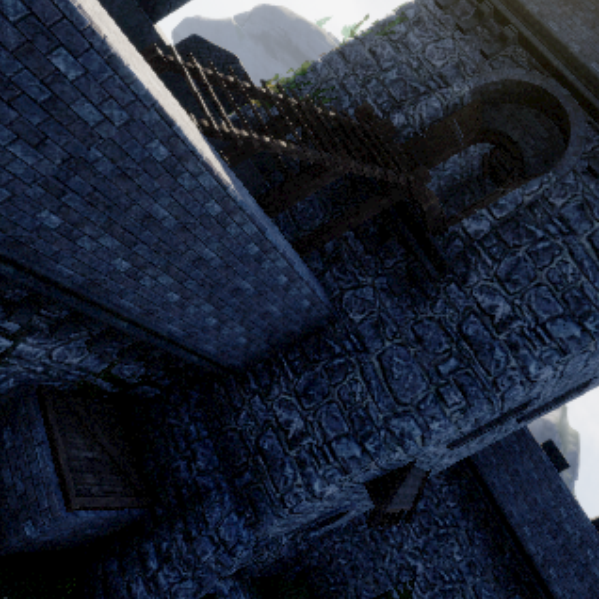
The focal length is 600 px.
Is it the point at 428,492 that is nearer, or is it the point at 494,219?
the point at 494,219

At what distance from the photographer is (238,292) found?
10.4 metres

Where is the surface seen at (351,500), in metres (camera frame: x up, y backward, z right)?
(-5.11, -16.19, 1.29)

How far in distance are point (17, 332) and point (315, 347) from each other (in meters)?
6.44

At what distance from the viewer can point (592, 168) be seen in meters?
12.9

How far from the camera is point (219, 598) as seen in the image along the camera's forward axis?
1689 cm

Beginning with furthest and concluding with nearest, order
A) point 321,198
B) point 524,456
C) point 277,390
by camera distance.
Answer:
point 524,456 > point 321,198 > point 277,390

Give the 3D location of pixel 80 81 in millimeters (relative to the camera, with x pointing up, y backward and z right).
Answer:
(2030, -5342, -2042)

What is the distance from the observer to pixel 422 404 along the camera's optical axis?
12.7 meters

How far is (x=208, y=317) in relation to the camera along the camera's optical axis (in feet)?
35.1

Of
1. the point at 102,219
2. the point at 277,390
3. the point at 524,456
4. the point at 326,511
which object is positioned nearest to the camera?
the point at 102,219

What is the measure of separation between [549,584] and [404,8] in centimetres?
2030

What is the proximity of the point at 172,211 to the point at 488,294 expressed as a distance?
7744 mm

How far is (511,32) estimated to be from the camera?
14.2m

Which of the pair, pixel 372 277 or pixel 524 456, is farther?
pixel 524 456

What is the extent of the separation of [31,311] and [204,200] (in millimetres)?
3260

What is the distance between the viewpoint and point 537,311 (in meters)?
12.5

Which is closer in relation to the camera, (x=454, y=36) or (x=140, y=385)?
(x=140, y=385)

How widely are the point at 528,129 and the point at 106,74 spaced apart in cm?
1204

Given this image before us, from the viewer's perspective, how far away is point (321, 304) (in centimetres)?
1253

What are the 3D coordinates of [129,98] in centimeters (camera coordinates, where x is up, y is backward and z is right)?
(201, -577, -170)

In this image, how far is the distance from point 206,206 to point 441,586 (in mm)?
21563

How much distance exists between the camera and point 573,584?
75.0 feet
